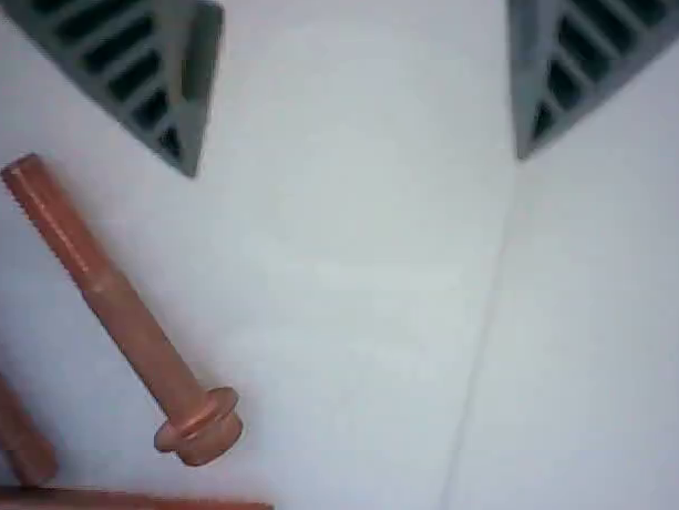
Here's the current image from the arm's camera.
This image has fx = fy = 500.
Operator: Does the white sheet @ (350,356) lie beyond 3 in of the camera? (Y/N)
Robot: Y
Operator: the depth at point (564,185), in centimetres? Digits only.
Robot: 21.9
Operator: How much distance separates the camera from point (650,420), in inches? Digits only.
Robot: 8.0
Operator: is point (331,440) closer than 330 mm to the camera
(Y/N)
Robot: Y
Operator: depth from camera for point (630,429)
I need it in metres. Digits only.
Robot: 0.202
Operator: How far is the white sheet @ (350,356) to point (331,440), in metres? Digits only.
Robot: 0.033
